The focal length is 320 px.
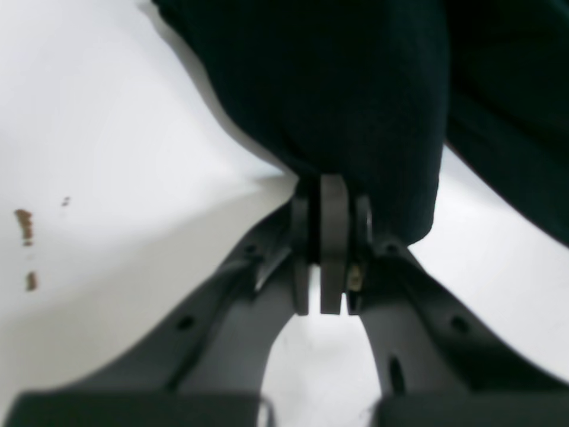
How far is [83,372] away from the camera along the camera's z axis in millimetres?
96

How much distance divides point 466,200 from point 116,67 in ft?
0.456

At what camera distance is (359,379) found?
11.3cm

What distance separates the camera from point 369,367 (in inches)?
4.49

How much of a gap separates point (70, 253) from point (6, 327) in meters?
0.024

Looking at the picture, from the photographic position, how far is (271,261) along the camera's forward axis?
0.272ft

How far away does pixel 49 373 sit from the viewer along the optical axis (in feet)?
0.310

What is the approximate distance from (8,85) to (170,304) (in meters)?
0.075

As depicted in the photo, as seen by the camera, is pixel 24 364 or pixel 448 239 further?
pixel 448 239

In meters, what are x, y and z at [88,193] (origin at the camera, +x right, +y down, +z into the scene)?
(-0.055, -0.006, 0.100)

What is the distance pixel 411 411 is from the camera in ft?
0.124

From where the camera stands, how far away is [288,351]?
0.109 m

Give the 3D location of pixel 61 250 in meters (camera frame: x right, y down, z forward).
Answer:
(-0.061, 0.010, 0.098)

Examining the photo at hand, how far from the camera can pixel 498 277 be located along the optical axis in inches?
5.22

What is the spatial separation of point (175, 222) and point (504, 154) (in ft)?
0.444

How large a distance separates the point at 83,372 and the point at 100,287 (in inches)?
0.92

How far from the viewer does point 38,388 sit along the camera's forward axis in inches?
3.67

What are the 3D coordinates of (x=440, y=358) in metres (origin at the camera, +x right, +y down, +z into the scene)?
(0.027, 0.026, 0.053)

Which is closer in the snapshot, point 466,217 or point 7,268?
point 7,268

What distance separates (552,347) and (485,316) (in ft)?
0.148
